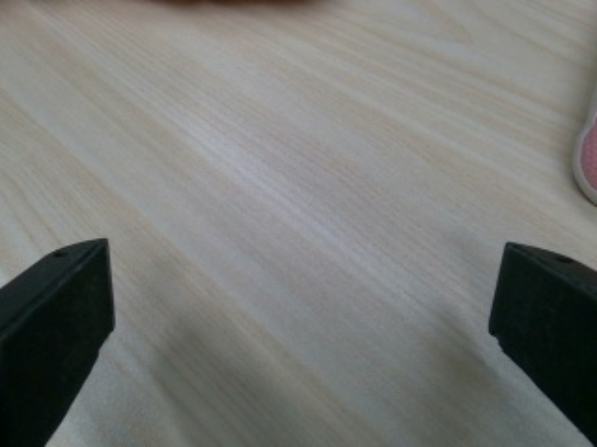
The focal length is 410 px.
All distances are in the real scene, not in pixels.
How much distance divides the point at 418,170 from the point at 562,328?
68mm

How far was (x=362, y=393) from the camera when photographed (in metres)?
0.103

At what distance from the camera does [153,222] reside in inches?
4.83

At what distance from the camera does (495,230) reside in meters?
0.124

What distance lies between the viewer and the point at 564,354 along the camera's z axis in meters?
0.074

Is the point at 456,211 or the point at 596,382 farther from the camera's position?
the point at 456,211

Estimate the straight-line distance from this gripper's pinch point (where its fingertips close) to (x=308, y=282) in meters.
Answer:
0.010

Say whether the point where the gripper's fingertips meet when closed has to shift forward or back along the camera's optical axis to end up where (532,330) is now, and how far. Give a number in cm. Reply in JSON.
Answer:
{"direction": "back", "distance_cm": 3.2}

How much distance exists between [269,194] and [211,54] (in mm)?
67

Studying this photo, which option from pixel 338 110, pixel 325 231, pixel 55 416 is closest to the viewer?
pixel 55 416

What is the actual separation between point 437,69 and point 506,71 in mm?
24

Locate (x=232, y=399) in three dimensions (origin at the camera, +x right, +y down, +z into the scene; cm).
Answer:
(-1.7, 4.5, 10.2)

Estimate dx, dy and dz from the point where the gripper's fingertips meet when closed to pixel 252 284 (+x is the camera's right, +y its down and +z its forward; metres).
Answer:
(-0.011, 0.009, 0.002)

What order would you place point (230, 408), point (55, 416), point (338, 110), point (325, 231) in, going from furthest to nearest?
point (338, 110) > point (325, 231) > point (230, 408) > point (55, 416)

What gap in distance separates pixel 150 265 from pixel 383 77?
0.345ft

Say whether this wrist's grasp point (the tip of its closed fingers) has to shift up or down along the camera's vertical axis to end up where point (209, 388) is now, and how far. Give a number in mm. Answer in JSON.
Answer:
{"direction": "down", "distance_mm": 34}

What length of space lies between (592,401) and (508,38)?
0.451 ft

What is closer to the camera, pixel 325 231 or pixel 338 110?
pixel 325 231

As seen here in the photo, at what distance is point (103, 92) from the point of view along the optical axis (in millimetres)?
146

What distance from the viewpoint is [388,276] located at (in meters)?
0.117

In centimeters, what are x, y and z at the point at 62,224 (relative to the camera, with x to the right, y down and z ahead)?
(-7.5, 0.0, 12.2)

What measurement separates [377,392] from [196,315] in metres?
0.051

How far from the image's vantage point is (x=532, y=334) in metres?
0.081

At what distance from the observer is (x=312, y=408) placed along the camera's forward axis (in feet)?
0.332

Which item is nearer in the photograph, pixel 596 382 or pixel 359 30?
pixel 596 382

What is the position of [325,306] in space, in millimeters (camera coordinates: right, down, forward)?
(7, 23, 113)

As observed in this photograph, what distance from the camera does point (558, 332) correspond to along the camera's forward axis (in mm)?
75
